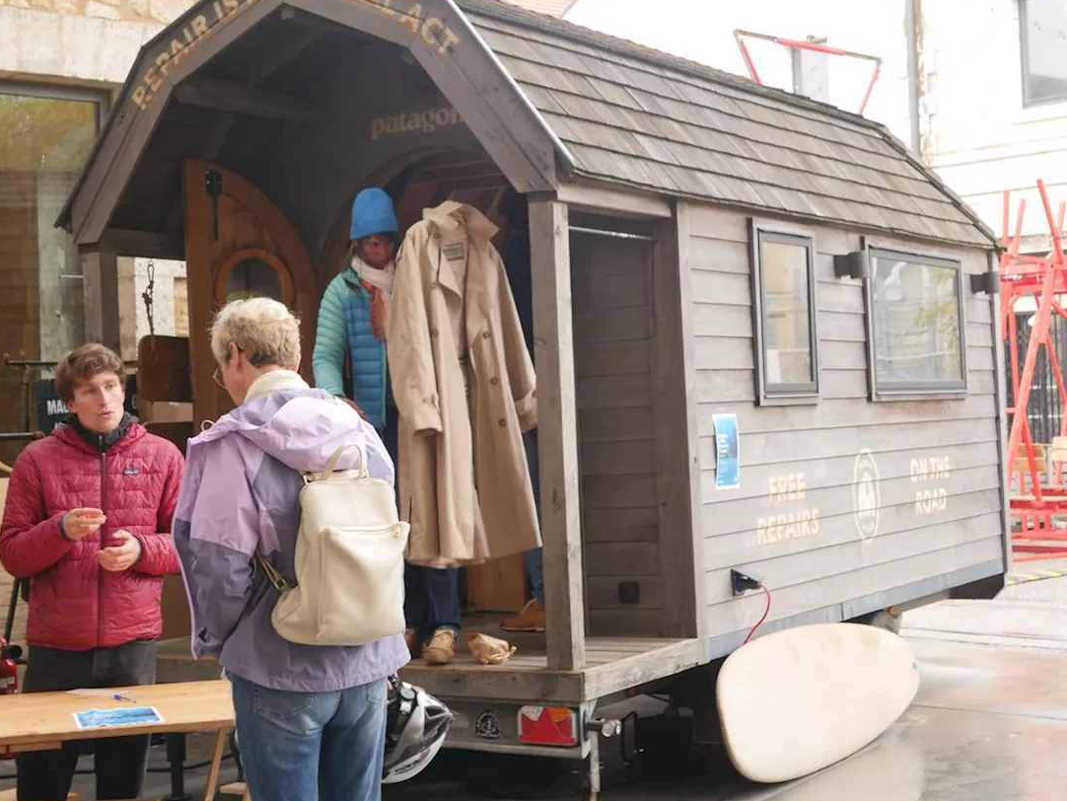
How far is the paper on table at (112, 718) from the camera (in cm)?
441.4
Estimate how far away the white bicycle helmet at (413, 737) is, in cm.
443.0
